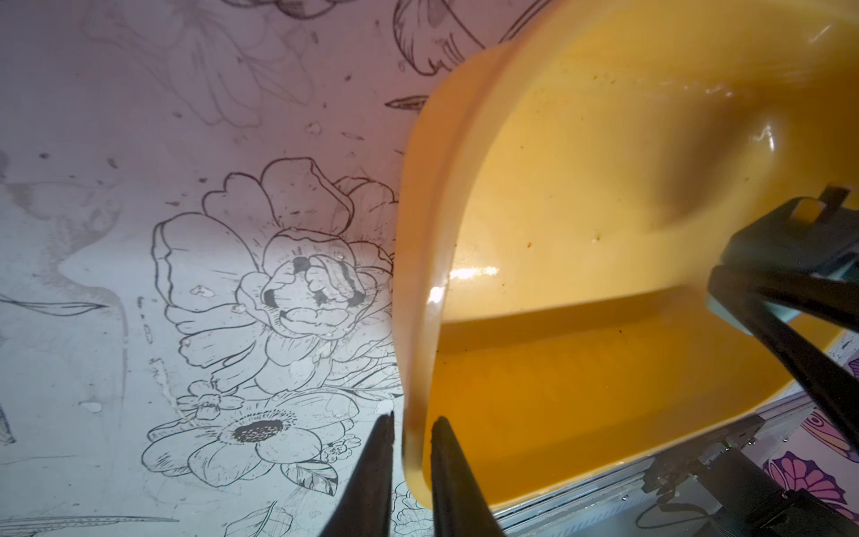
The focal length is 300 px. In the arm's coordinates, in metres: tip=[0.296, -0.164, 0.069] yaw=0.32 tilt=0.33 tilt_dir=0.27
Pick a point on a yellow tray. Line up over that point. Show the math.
Yellow tray: pixel (622, 135)
Spot straight below the gripper: (416, 434)
Error right in the picture ≈ 0.113 m
Error up in the picture ≈ 0.073 m
Picture right, in the arm's axes = (cos(yaw), sin(yaw)) = (cos(0.32), sin(0.32)) = (0.949, 0.315)
Picture up, in the arm's axes = (-sin(yaw), cos(yaw)) = (-0.315, 0.949)
Move = error right × picture right + error up × picture up = 0.113 × (0.949, 0.315) + 0.073 × (-0.315, 0.949) = (0.084, 0.105) m
New position = tip + move = (0.296, -0.164) + (0.084, 0.105) = (0.380, -0.059) m
Length of the move = √(0.084² + 0.105²) = 0.134 m
Lined up before moving (within 0.02 m)? 0.134 ≥ 0.02, so no
